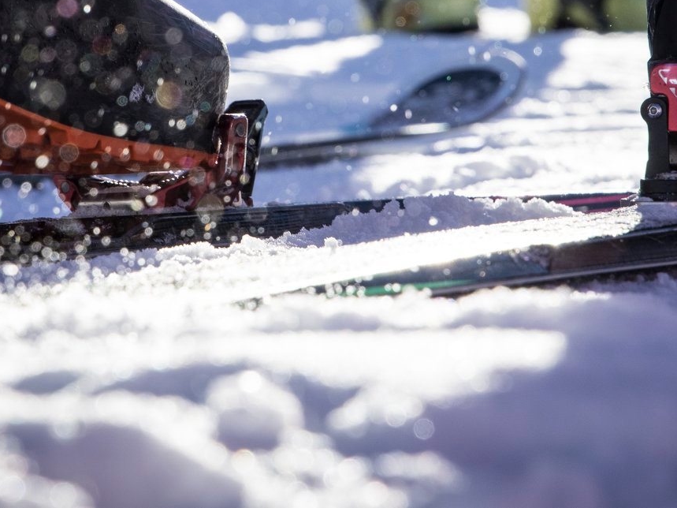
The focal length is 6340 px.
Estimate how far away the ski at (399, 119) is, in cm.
350.3
